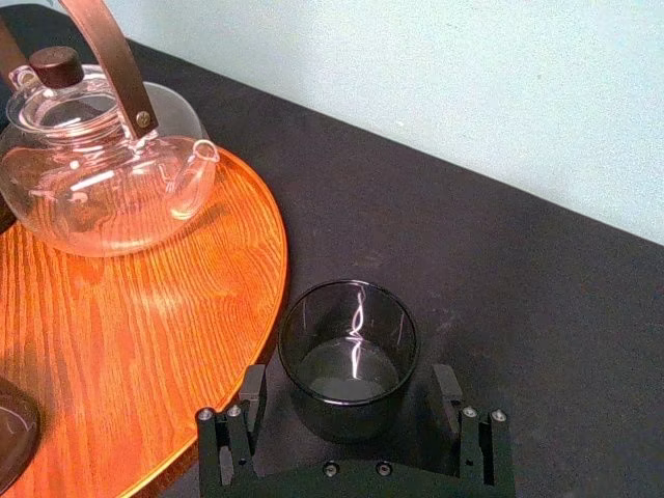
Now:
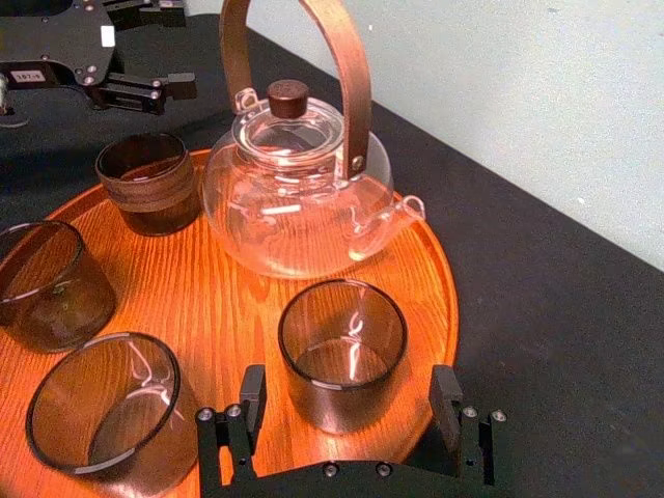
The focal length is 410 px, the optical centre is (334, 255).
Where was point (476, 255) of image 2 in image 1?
[311, 193]
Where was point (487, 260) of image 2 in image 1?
[321, 195]
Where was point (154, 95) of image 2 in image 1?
out of view
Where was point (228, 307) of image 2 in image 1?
[60, 299]
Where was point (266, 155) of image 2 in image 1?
[52, 129]
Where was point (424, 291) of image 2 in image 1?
[260, 234]
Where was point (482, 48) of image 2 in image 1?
out of view
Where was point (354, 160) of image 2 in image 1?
[137, 116]
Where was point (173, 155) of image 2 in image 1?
out of view
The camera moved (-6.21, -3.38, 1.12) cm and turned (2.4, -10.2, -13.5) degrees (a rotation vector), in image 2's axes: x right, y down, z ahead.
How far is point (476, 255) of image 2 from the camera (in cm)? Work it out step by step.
Match in image 1: (311, 193)
Lens distortion: small
Corrected for the turn = (311, 193) rotated by (-2.4, 10.2, 13.5) degrees = (397, 215)
Disparity in x = 397 - 476 = -79 px
Pixels from centre = 397 - 334 = 63 px
Depth = (focal length · move right - pixels from centre · move ahead) / disparity = (410 · (-6.21) - 63 · 1.12) / (-79) = (-2546.1 - 70.56) / (-79) = -2616.66 / (-79) = 33.1 cm
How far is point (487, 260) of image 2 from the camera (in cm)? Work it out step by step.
Match in image 1: (321, 195)
Lens distortion: small
Corrected for the turn = (321, 195) rotated by (-2.4, 10.2, 13.5) degrees = (406, 219)
Disparity in x = 406 - 487 = -81 px
Pixels from centre = 406 - 334 = 72 px
Depth = (focal length · move right - pixels from centre · move ahead) / disparity = (410 · (-6.21) - 72 · 1.12) / (-81) = (-2546.1 - 80.64) / (-81) = -2626.74 / (-81) = 32.4 cm
